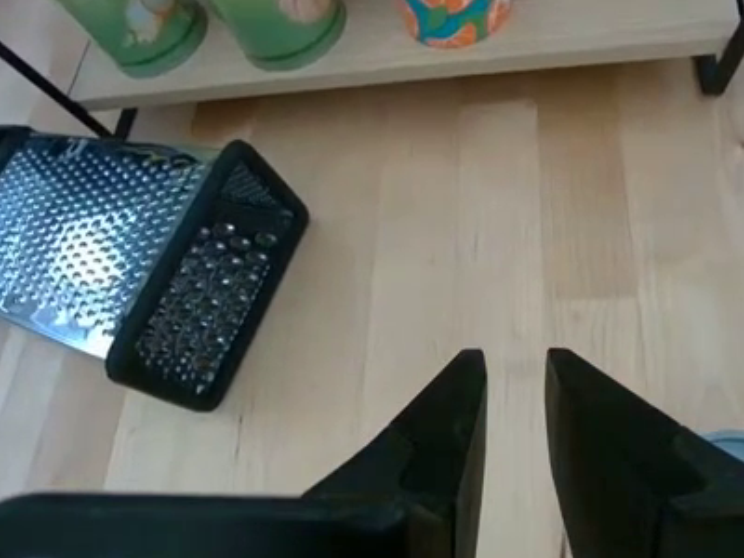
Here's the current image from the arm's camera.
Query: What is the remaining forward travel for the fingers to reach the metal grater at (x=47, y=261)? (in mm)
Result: 187
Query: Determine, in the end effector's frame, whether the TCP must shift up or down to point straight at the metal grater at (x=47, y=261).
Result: down
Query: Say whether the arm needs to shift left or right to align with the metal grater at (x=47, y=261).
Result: left
